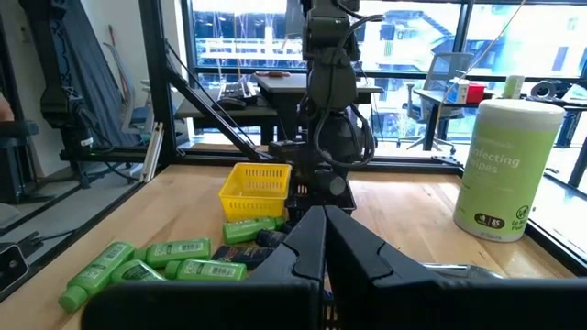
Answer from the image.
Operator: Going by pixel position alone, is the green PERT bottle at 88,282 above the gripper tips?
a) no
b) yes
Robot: a)
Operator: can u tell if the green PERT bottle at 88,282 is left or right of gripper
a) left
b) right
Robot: a)
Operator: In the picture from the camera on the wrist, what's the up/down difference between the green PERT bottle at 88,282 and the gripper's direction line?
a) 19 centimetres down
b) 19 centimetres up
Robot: a)
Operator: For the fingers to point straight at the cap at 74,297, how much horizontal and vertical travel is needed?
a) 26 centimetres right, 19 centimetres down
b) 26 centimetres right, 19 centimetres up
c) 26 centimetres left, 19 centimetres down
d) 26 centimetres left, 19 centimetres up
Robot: c)
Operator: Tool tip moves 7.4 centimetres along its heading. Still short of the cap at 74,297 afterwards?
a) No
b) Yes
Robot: b)
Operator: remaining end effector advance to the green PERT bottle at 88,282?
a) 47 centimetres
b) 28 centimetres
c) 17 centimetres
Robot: c)
